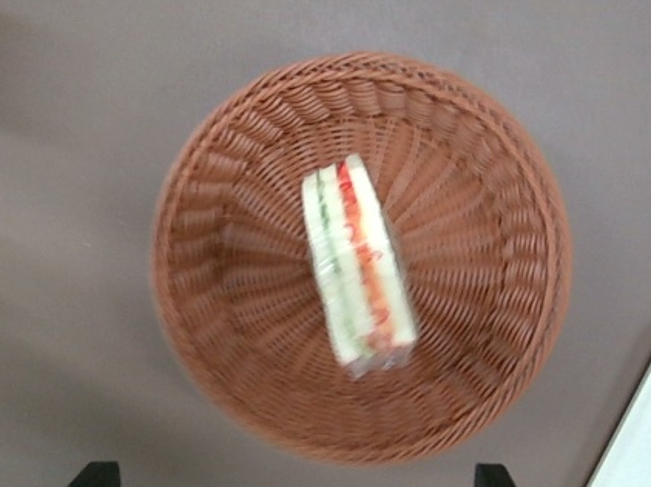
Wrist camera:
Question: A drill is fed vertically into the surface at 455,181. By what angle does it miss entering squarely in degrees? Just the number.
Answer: 2

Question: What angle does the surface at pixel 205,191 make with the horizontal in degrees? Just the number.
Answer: 59

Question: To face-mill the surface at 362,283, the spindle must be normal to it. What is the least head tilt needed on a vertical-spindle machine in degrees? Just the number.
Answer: 35

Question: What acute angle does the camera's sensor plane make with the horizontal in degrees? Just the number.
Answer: 10

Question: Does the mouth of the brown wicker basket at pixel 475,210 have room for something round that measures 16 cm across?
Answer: yes

